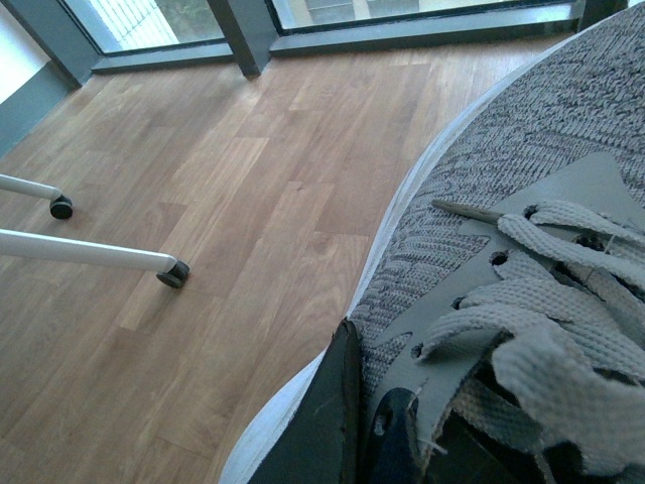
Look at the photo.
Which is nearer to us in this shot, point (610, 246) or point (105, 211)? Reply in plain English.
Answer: Looking at point (610, 246) and point (105, 211), what sits nearer the lens is point (610, 246).
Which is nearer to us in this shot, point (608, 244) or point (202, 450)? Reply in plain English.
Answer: Looking at point (608, 244) and point (202, 450), what sits nearer the lens is point (608, 244).
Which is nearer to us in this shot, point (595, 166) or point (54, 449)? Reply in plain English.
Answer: Looking at point (595, 166) and point (54, 449), what sits nearer the lens is point (595, 166).
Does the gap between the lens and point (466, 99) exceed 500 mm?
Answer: yes
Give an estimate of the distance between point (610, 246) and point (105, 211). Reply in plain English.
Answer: From point (610, 246) to point (105, 211) it is 1123 mm.
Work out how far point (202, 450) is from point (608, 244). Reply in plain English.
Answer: A straight line from point (202, 450) to point (608, 244) would be 609 mm long.
